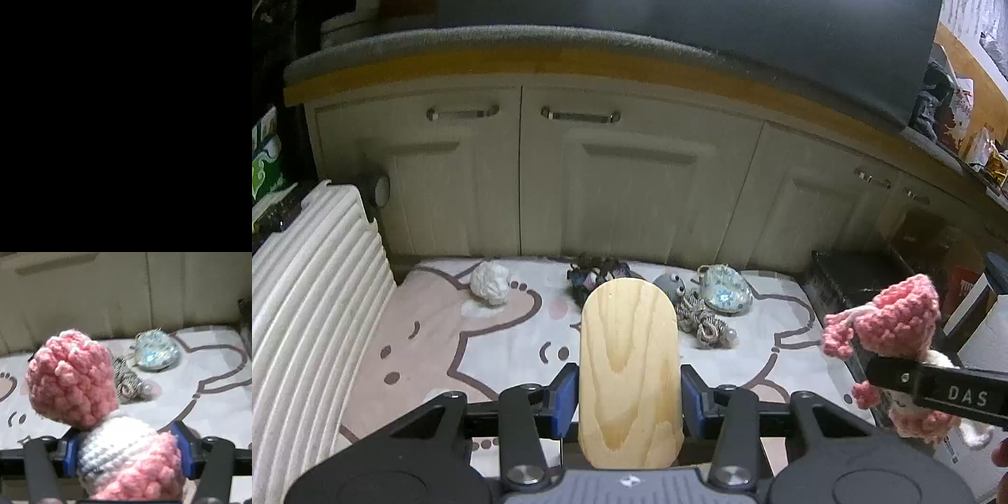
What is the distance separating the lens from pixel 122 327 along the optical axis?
1.920 ft

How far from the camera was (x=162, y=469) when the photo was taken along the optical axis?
0.328 feet

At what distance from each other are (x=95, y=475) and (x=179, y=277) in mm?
480

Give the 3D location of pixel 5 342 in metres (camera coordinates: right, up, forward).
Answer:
(-0.282, 0.080, 0.591)

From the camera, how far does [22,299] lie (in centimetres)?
51.7

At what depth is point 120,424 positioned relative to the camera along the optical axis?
115 mm

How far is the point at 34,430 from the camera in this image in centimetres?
45.3

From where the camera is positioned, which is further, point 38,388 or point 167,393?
point 167,393

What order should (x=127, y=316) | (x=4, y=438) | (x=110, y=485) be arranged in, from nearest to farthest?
(x=110, y=485)
(x=4, y=438)
(x=127, y=316)

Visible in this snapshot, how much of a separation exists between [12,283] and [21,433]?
0.289 m

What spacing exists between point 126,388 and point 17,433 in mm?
209

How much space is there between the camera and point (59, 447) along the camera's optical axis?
0.105 metres

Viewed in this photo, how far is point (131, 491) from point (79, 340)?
2.58 inches

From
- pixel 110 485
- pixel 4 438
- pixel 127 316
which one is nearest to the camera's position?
pixel 110 485

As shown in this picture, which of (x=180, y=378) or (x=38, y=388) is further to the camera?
(x=180, y=378)

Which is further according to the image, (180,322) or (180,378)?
(180,322)

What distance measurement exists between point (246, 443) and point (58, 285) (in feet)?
1.444

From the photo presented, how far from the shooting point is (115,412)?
123 mm

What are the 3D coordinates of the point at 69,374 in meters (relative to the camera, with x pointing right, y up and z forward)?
(-0.023, 0.001, 0.109)

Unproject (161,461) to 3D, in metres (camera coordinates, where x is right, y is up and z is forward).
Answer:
(0.014, -0.032, 0.102)

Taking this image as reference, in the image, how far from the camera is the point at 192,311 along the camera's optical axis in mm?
566

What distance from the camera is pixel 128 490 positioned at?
94 mm
